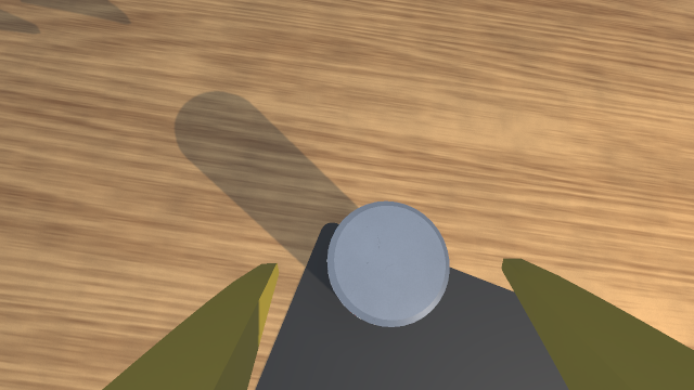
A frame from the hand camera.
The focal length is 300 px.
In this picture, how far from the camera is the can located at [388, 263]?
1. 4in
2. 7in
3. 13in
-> 2.
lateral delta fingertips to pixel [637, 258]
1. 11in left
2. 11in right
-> 2.
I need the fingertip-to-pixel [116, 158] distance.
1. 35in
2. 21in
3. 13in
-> 3.
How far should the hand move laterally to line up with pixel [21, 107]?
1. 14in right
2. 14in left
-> 2.
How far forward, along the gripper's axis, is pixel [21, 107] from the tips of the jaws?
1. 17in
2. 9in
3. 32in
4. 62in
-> 2.
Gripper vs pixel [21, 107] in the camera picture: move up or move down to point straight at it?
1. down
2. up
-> 2.
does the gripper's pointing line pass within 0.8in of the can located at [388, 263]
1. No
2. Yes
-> 1.
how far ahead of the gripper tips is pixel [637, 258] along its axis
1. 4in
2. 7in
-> 2.
